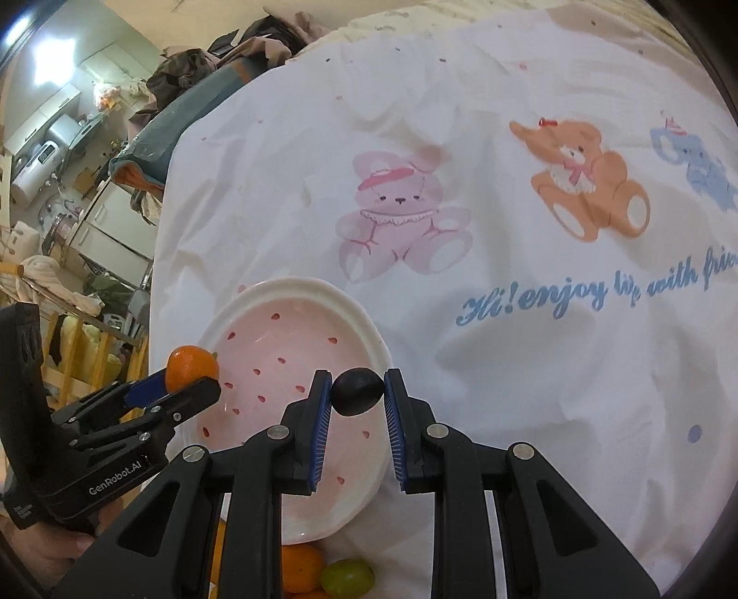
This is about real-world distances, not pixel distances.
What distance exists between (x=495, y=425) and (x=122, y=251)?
8.580 feet

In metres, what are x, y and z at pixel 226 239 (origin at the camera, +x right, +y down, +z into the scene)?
(-0.158, -0.080, 0.309)

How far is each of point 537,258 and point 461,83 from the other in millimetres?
258

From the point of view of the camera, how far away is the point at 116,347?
1.469 meters

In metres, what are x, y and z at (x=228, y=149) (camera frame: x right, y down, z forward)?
(-0.207, -0.251, 0.371)

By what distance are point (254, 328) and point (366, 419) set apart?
127 millimetres

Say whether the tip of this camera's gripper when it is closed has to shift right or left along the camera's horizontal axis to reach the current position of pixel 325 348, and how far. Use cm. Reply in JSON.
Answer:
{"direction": "left", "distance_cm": 2.5}

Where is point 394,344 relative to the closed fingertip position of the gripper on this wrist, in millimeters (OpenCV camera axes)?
(22, -13, 50)

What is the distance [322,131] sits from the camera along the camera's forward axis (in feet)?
1.029

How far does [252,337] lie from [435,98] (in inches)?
12.60

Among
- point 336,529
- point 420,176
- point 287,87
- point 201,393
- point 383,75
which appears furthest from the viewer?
point 287,87

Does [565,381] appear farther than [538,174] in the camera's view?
No

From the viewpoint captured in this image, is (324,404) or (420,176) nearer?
(324,404)

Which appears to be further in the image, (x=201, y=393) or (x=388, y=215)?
(x=388, y=215)

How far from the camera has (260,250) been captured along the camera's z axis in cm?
27.5

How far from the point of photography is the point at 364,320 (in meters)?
0.176

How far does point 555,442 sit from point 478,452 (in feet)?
0.256

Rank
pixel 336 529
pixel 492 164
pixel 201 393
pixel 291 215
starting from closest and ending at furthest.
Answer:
pixel 336 529, pixel 201 393, pixel 492 164, pixel 291 215

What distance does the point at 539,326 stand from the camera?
12.8 cm

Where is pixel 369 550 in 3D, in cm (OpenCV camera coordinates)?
(0.7, 14.7, 12.5)

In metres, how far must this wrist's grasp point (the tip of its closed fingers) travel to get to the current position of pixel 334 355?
0.073

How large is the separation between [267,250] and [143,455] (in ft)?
0.720

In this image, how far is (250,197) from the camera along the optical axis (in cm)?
32.3

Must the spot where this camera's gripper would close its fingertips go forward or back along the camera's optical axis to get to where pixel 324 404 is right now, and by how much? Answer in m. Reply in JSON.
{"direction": "back", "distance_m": 0.036}

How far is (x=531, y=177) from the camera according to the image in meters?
0.161

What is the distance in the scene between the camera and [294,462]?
0.067 metres

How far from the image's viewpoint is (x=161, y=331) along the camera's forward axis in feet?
0.941
